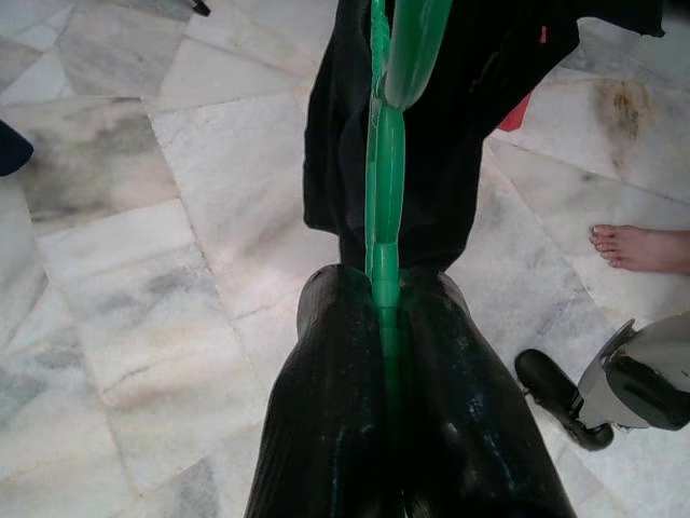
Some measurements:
Nearer to camera: point (x=387, y=271), or point (x=673, y=444)? Return JSON.

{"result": "point (x=387, y=271)"}

Give me the range from the camera to point (x=130, y=492). In cm, please. Return JSON.

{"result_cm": 75.5}

Estimate the true distance between point (x=387, y=271) and point (x=145, y=460). In cm, please. Return JSON.

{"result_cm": 85.5}

Which of these two is further from the camera: point (x=96, y=121), point (x=197, y=342)? Return JSON.

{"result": "point (x=96, y=121)"}

distance from camera to point (x=145, y=460)? In cm, please. Return JSON.

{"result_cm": 77.0}

Depth estimate for point (x=46, y=476), please. In cm, please. Return JSON.

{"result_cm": 76.7}

Now find how far point (x=673, y=444) is from point (x=46, y=476). In cm, please. Return JSON.

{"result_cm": 109.9}

